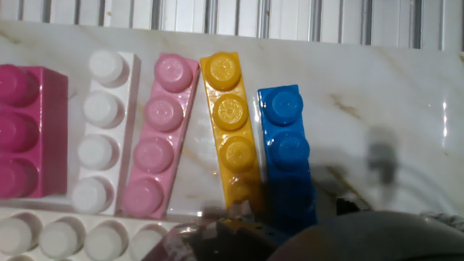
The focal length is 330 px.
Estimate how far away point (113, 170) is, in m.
0.254
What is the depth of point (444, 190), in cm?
28.6
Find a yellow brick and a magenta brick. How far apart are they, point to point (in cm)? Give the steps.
Yellow brick: at (242, 185), depth ≈ 24.6 cm
Magenta brick: at (32, 85), depth ≈ 22.9 cm
Offset across the image ≈ 16.3 cm
Depth offset = 24.6 − 22.9 = 1.7 cm
Distance = √(offset across the image² + depth offset²) = √(16.3² + 1.7²) = 16.4 cm
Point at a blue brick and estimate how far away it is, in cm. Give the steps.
Location: (292, 191)
Edge pixels: (267, 163), (308, 157)
Span in the image = √((308 − 267)² + (163 − 157)²) = 41 px
True span ≈ 3.1 cm
Depth = focal length × true span / span in the image = 330 × 3.1 / 41 = 25.0 cm
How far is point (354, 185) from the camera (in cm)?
28.3
